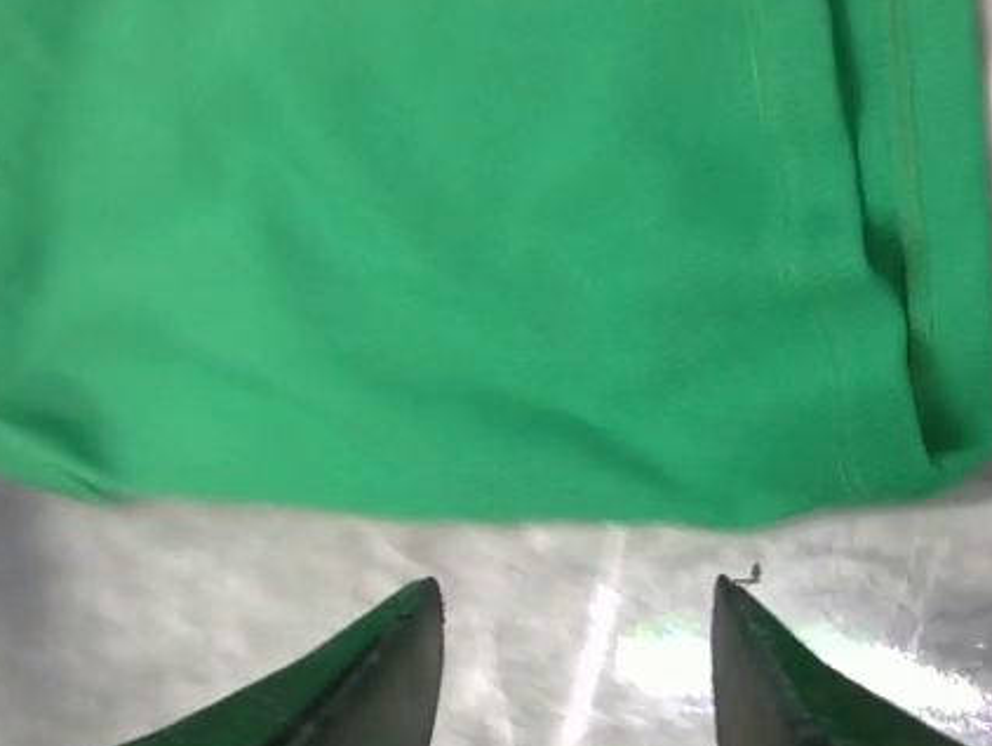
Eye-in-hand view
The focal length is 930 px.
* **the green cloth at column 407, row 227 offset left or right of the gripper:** Left 0.05m.
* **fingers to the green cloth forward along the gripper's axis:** 0.14m.
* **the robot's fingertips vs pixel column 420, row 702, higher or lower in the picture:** Higher.
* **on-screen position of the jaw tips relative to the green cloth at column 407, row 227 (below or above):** Below.
